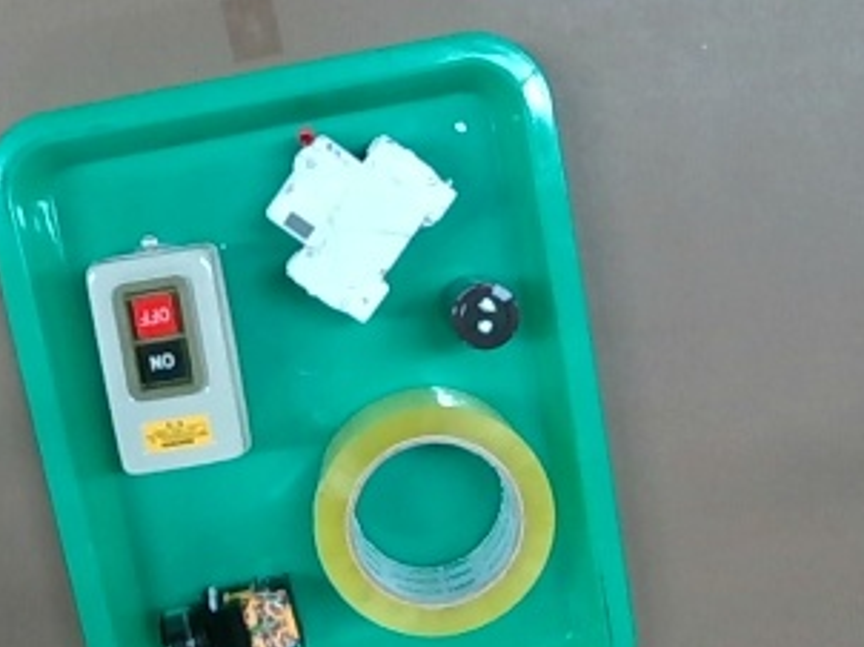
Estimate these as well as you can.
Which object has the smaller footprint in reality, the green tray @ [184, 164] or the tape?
the tape
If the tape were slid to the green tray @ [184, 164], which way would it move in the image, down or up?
up
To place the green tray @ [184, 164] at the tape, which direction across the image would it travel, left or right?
right
